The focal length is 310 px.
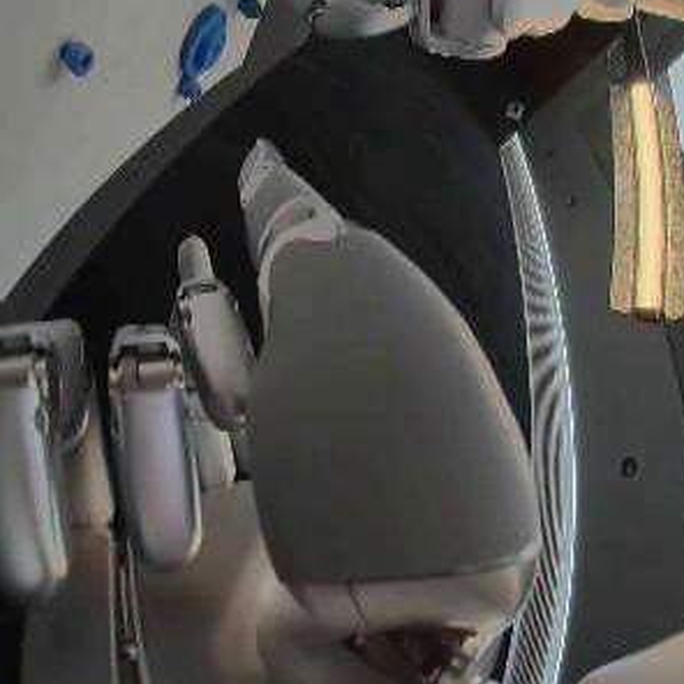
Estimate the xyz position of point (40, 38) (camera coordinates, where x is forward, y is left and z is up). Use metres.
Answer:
(0.067, 0.130, 0.108)

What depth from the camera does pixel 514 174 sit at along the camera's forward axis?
2.482 metres

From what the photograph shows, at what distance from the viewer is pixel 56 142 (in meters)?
0.122

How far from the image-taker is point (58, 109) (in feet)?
0.355

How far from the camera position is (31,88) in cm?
7.9

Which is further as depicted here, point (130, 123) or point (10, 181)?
point (130, 123)

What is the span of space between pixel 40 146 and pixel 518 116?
3.479 meters

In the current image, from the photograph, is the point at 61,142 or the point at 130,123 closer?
the point at 61,142

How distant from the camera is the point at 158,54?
6.91 inches

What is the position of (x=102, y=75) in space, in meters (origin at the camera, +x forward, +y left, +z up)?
(0.129, 0.148, 0.135)

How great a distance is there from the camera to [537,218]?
2.087 m

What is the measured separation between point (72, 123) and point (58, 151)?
0.058ft

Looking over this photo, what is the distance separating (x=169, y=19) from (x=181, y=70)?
73 millimetres

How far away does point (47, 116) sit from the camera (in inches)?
4.02

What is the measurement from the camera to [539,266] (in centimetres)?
190.7

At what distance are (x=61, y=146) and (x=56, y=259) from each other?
0.137 meters
